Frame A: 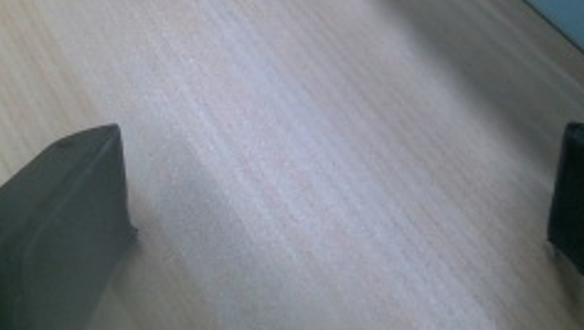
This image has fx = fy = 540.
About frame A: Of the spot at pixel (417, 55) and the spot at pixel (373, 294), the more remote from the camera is the spot at pixel (417, 55).
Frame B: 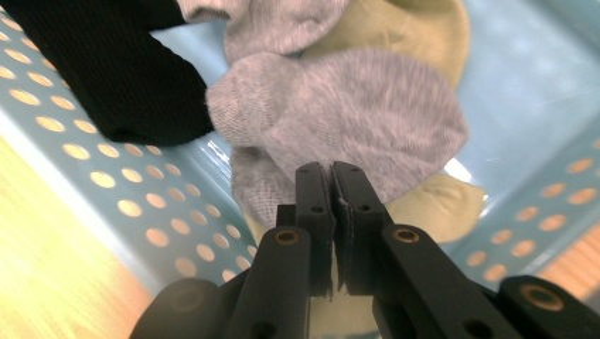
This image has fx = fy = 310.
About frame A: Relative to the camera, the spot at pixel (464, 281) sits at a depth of 0.100 meters.
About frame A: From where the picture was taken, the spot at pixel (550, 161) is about 0.109 meters away.
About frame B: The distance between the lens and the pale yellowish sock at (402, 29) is 0.154 meters.
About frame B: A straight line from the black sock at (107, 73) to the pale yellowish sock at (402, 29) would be 0.150 meters long.
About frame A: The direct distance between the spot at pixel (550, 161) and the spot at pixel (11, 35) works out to 0.123 meters.
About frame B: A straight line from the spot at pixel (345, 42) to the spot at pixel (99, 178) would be 0.129 meters long.
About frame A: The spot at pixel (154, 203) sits 0.107 meters from the camera.
